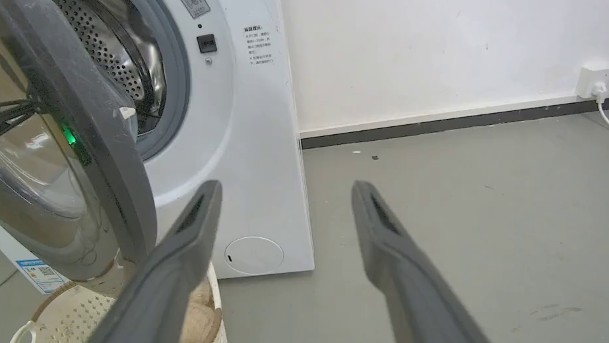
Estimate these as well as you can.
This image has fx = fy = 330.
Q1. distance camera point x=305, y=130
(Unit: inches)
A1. about 41.8in

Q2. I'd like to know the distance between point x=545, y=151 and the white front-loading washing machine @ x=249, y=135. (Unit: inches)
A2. about 35.8in

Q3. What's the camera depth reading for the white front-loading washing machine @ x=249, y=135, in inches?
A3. about 19.0in

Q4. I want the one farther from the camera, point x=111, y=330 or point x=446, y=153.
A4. point x=446, y=153

